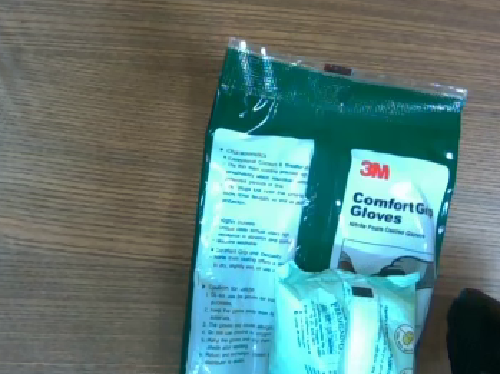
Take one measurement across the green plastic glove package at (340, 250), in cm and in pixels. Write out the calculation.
True size ≈ 12.8 cm
Edge pixels: (198, 222), (436, 270)
Size in the image = √((436 − 198)² + (270 − 222)²) = 243 px
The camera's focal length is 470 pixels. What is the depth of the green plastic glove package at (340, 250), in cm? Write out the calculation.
Distance = focal length × true size ÷ size in the image = 470 × 12.8 ÷ 243 = 24.8 cm
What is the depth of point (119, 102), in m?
0.243
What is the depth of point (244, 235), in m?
0.231
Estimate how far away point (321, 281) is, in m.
0.219
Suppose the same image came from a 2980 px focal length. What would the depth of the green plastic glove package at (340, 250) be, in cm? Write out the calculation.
Distance = focal length × true size ÷ size in the image = 2980 × 12.8 ÷ 243 = 157.0 cm
